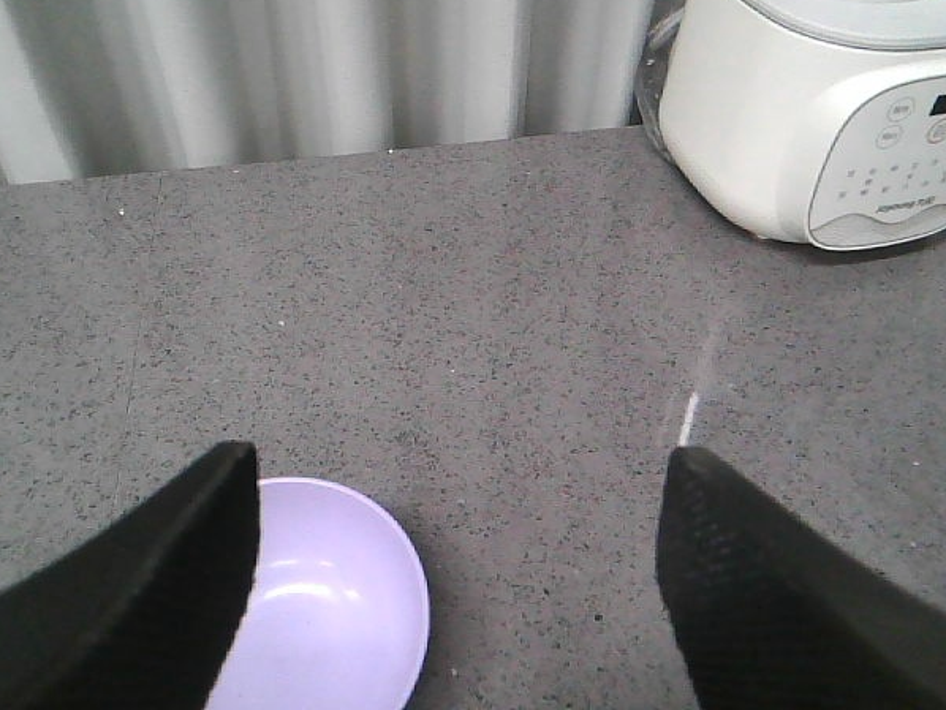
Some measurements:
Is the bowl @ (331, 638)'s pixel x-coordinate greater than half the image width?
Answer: No.
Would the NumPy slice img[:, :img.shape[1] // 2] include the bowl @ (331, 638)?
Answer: Yes.
